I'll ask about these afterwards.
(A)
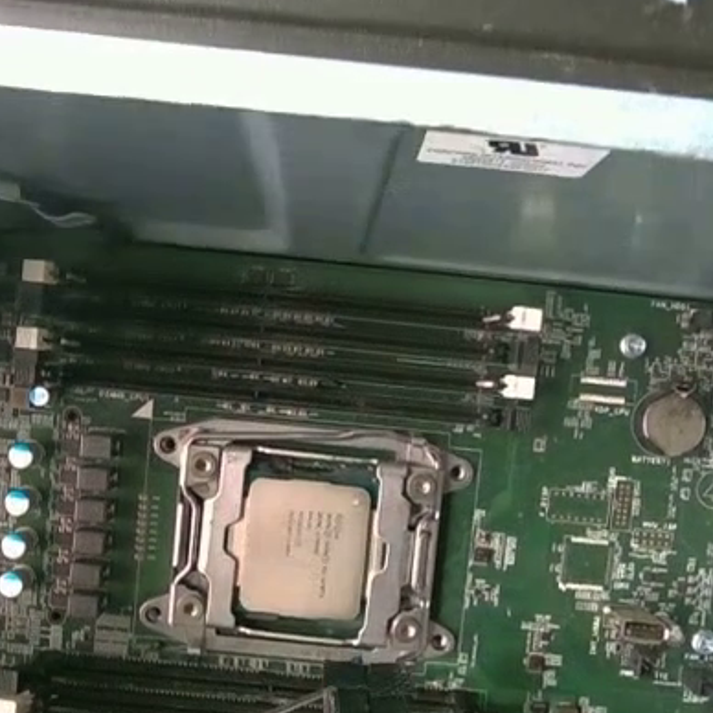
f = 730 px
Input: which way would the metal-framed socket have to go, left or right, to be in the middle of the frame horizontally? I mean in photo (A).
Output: Right.
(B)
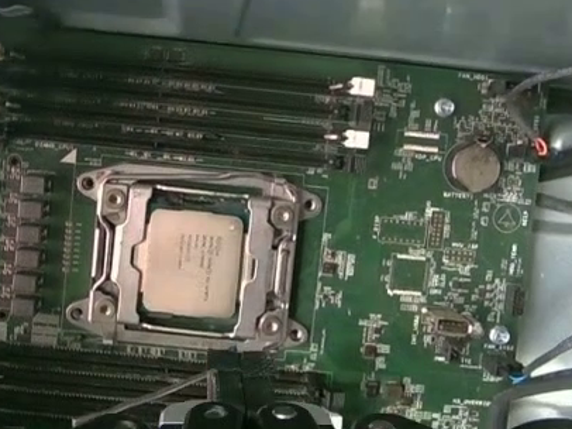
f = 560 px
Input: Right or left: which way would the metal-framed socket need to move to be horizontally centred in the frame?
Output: Right.
